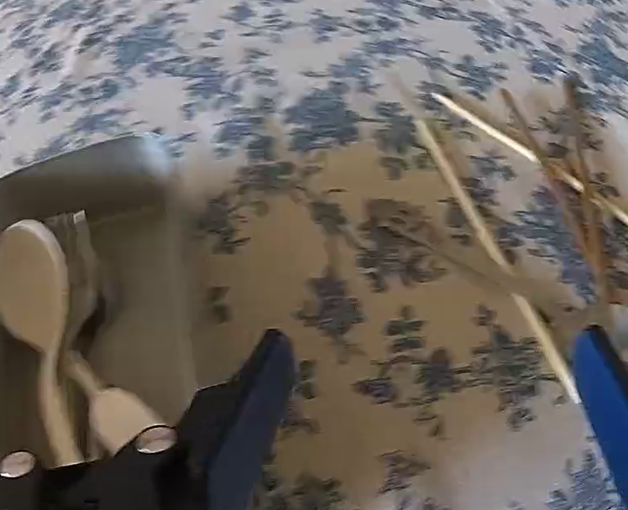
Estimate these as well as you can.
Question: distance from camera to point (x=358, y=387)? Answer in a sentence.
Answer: Point (x=358, y=387) sits 8.8 inches from the camera.

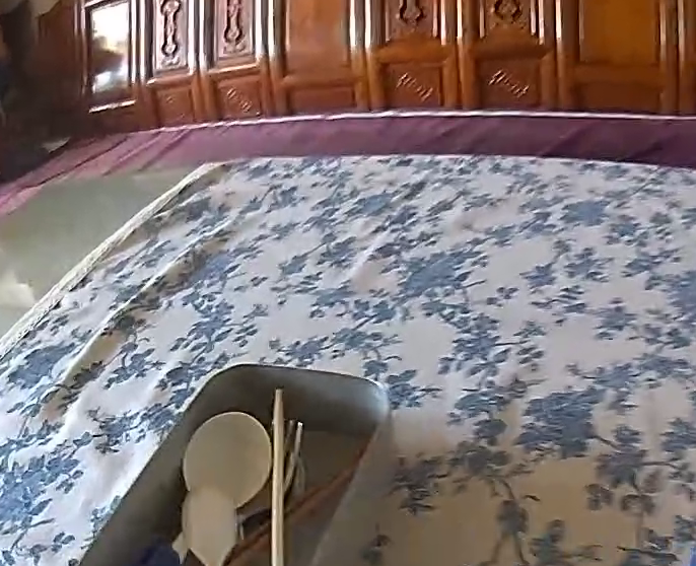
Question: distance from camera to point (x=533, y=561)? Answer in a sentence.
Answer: Point (x=533, y=561) sits 11.5 inches from the camera.

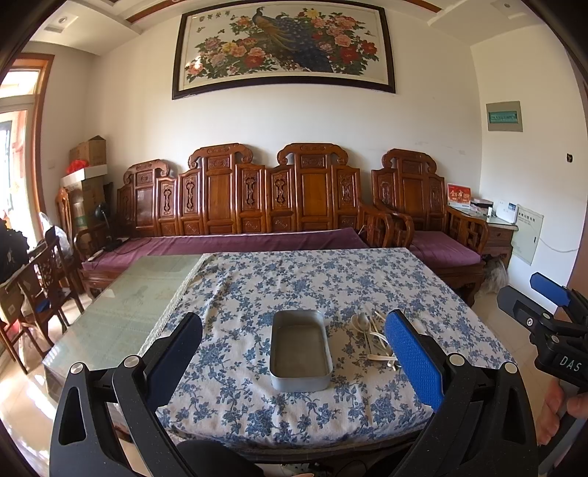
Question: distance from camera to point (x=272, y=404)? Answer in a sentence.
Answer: Point (x=272, y=404) sits 14.2 inches from the camera.

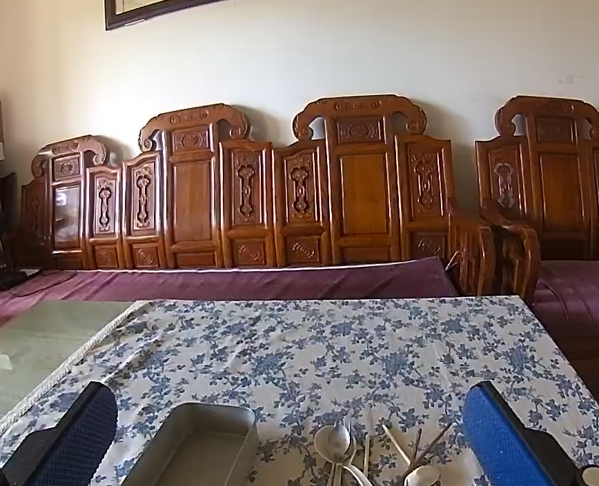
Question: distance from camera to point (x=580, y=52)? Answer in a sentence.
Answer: Point (x=580, y=52) sits 54.9 inches from the camera.

